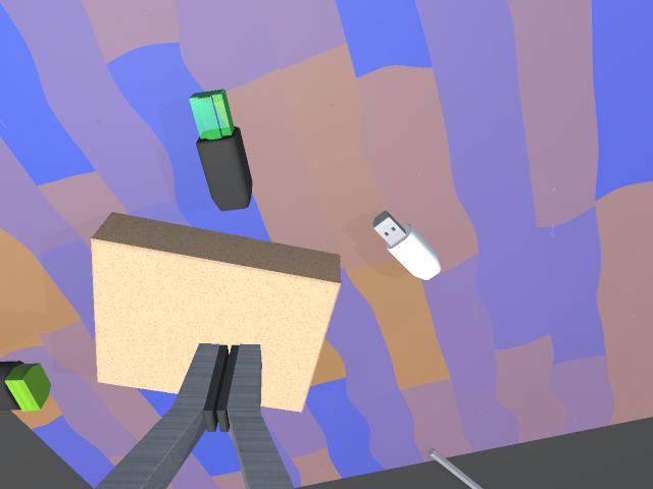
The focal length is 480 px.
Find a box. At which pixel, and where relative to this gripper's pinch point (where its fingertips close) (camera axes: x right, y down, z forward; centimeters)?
(207, 301), offset (-2.0, -1.0, 5.1)

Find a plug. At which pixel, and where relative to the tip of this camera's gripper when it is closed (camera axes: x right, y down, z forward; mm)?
(221, 151), offset (-8, -67, 25)

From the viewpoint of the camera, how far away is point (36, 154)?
0.188 metres

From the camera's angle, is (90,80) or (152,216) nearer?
(90,80)

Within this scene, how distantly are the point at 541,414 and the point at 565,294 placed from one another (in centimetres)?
8.7

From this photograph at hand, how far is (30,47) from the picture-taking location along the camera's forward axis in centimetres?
16.6

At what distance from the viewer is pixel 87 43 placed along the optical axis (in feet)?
0.544

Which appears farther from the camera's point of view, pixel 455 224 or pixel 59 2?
pixel 455 224

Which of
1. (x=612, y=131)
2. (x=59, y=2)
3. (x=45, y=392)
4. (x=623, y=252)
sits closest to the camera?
(x=59, y=2)

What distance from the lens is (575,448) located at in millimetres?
289

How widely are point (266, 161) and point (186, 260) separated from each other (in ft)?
0.165

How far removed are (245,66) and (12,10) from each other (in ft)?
0.258

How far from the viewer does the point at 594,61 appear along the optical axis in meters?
0.169

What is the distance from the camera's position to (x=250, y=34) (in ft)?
0.539

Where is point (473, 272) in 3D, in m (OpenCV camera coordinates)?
(0.068, 0.013, 0.218)

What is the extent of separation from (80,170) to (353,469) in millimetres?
233

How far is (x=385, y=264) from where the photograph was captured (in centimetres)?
21.6

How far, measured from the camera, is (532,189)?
0.196 meters

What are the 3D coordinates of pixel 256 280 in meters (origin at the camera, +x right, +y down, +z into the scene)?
(-0.028, 0.015, 0.192)
